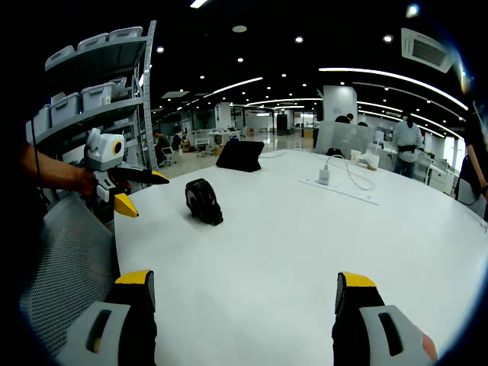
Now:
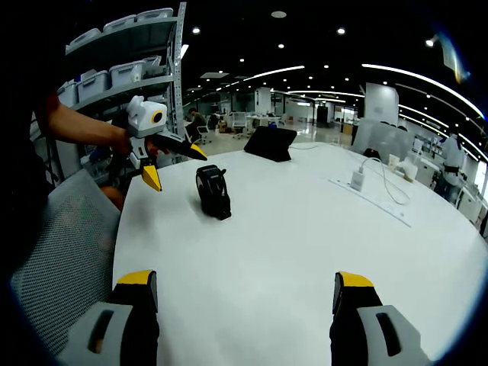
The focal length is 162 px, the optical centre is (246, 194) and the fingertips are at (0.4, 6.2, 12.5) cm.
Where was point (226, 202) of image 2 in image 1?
[217, 209]
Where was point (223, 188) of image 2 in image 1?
[213, 197]
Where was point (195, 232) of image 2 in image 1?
[191, 240]
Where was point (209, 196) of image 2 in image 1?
[201, 206]
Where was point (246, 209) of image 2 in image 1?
[233, 216]
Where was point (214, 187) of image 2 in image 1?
[206, 197]
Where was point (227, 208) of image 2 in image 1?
[219, 214]
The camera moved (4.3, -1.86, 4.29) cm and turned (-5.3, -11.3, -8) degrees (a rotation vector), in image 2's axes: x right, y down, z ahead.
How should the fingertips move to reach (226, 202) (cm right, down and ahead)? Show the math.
In image 1: (217, 209)
Lens distortion: small
Without the rotation = (217, 209) rotated by (5.3, 11.3, 8) degrees = (248, 192)
Disparity in x = 248 - 226 = 22 px
Pixels from centre = 248 - 246 = 2 px
Depth = (focal length * move right - pixels from centre * move ahead) / disparity = (162 * 4.3 - 2 * 4.29) / 22 = (696.6 - 8.58) / 22 = 688.02 / 22 = 31.3 cm
Right of the camera ≈ -3.7 cm
Down from the camera ≈ 1.5 cm
Offset = (right, down, depth) - fingertips = (-3.7, 1.5, 31.3) - (0.4, 6.2, 12.5) = (-4.1, -4.7, 18.8) cm
Between the fingers? no
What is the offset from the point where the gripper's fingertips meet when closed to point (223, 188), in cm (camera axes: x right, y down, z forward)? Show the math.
In image 1: (213, 197)
Lens distortion: small
Without the rotation = (213, 197) rotated by (5.3, 11.3, 8) degrees = (246, 180)
Disparity in x = 246 - 223 = 23 px
Pixels from centre = 246 - 246 = 0 px
Depth = (focal length * move right - pixels from centre * move ahead) / disparity = (162 * 4.3 - 0 * 4.29) / 23 = (696.6 - 0) / 23 = 696.6 / 23 = 30.3 cm
Right of the camera = (x - centre x) * depth / focal length = (223 - 246) * 30.3 / 162 = -4.3 cm
Down from the camera = (y - centre y) * depth / focal length = (188 - 194) * 30.3 / 162 = -1.1 cm
Offset = (right, down, depth) - fingertips = (-4.3, -1.1, 30.3) - (0.4, 6.2, 12.5) = (-4.7, -7.3, 17.8) cm
Between the fingers? no
